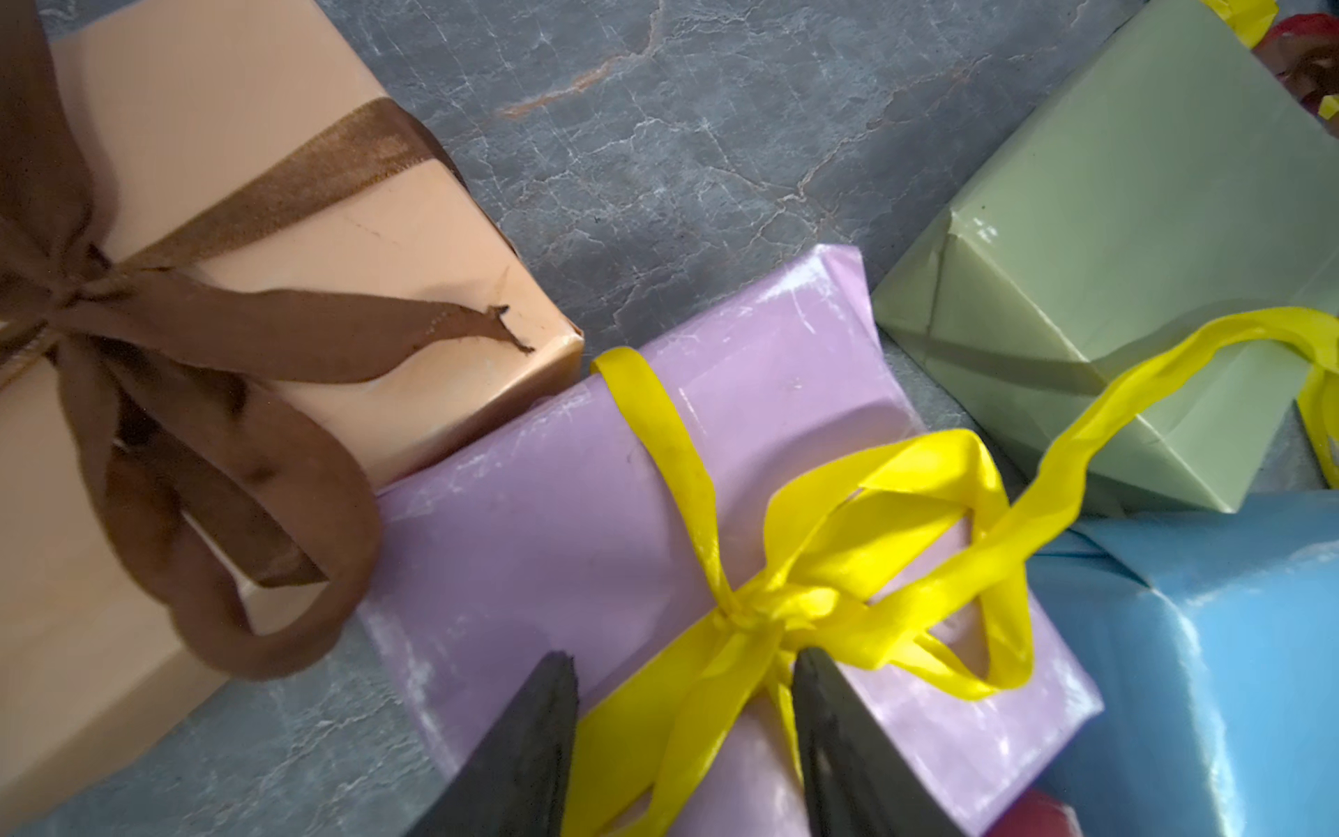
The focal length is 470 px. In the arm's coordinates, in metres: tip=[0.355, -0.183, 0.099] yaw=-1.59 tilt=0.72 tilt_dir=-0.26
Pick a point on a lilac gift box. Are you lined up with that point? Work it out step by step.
Lilac gift box: at (537, 553)
Where the gripper would land if it went straight down: (674, 676)
Gap right in the image ≈ -0.028 m
Gap up in the image ≈ 0.023 m
Image right, in the arm's axes = (cos(yaw), sin(yaw)) = (cos(-1.59), sin(-1.59)) = (-0.019, -1.000)
Image up, in the arm's axes = (-sin(yaw), cos(yaw)) = (1.000, -0.019)
Move = gap right * image right + gap up * image up = -0.028 * (-0.019, -1.000) + 0.023 * (1.000, -0.019) = (0.024, 0.028) m
New position = tip + move = (0.355, -0.183) + (0.024, 0.028) = (0.379, -0.155) m
Length of the move = sqrt(0.024^2 + 0.028^2) = 0.037 m
Lined up (within 0.02 m)? 0.037 >= 0.02, so no
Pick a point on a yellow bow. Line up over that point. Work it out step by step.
Yellow bow: at (858, 515)
Where the gripper would land if it went straight down: (674, 676)
Gap right in the image ≈ 0.043 m
Gap up in the image ≈ 0.031 m
Image right, in the arm's axes = (cos(yaw), sin(yaw)) = (cos(-1.59), sin(-1.59)) = (-0.019, -1.000)
Image up, in the arm's axes = (-sin(yaw), cos(yaw)) = (1.000, -0.019)
Move = gap right * image right + gap up * image up = 0.043 * (-0.019, -1.000) + 0.031 * (1.000, -0.019) = (0.030, -0.044) m
New position = tip + move = (0.355, -0.183) + (0.030, -0.044) = (0.385, -0.227) m
Length of the move = sqrt(0.030^2 + (-0.044)^2) = 0.053 m
Lined up already (within 0.02 m)? 0.053 >= 0.02, so no
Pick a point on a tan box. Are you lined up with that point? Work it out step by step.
Tan box: at (197, 85)
Where the gripper would land if it went straight down: (674, 676)
Gap right in the image ≈ -0.114 m
Gap up in the image ≈ 0.126 m
Image right, in the arm's axes = (cos(yaw), sin(yaw)) = (cos(-1.59), sin(-1.59)) = (-0.019, -1.000)
Image up, in the arm's axes = (-sin(yaw), cos(yaw)) = (1.000, -0.019)
Move = gap right * image right + gap up * image up = -0.114 * (-0.019, -1.000) + 0.126 * (1.000, -0.019) = (0.128, 0.112) m
New position = tip + move = (0.355, -0.183) + (0.128, 0.112) = (0.483, -0.071) m
Length of the move = sqrt(0.128^2 + 0.112^2) = 0.170 m
Lined up (within 0.02 m)? 0.170 >= 0.02, so no
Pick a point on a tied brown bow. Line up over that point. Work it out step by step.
Tied brown bow: at (160, 347)
Where the gripper would land if it went straight down: (674, 676)
Gap right in the image ≈ -0.105 m
Gap up in the image ≈ 0.062 m
Image right, in the arm's axes = (cos(yaw), sin(yaw)) = (cos(-1.59), sin(-1.59)) = (-0.019, -1.000)
Image up, in the arm's axes = (-sin(yaw), cos(yaw)) = (1.000, -0.019)
Move = gap right * image right + gap up * image up = -0.105 * (-0.019, -1.000) + 0.062 * (1.000, -0.019) = (0.064, 0.104) m
New position = tip + move = (0.355, -0.183) + (0.064, 0.104) = (0.419, -0.079) m
Length of the move = sqrt(0.064^2 + 0.104^2) = 0.122 m
Lined up already (within 0.02 m)? 0.122 >= 0.02, so no
